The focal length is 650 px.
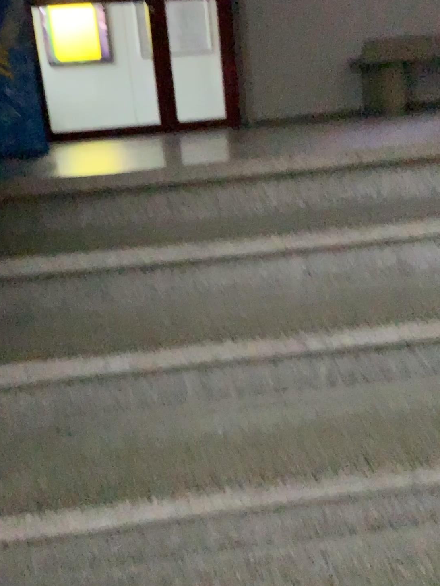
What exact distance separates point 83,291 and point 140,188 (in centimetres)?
40

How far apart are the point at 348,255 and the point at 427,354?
0.36 m

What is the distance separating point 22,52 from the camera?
10.7ft

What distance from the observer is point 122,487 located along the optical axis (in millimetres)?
1197

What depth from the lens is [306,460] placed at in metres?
1.22

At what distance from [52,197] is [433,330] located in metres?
1.19

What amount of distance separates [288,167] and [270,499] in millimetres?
1038

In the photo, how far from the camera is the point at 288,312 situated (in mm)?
1571

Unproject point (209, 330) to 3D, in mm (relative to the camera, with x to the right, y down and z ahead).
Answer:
(-24, 90, 1563)

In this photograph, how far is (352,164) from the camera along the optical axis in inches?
75.4

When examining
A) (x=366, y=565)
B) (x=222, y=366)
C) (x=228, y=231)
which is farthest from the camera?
(x=228, y=231)

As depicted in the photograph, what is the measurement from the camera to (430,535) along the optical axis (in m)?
1.20

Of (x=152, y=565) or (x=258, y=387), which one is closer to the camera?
(x=152, y=565)

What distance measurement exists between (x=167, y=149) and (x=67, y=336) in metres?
0.87

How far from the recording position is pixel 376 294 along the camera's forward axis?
5.19 feet

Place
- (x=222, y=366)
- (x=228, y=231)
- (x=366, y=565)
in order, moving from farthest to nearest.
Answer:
(x=228, y=231) → (x=222, y=366) → (x=366, y=565)

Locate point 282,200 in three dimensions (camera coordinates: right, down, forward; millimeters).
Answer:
(183, -271, 1892)

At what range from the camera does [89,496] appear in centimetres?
119

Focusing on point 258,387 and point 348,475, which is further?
point 258,387

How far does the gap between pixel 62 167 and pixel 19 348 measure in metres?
1.45

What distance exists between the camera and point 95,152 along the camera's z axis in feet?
8.94

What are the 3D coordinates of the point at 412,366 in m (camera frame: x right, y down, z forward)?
(0.43, 0.17, 1.45)
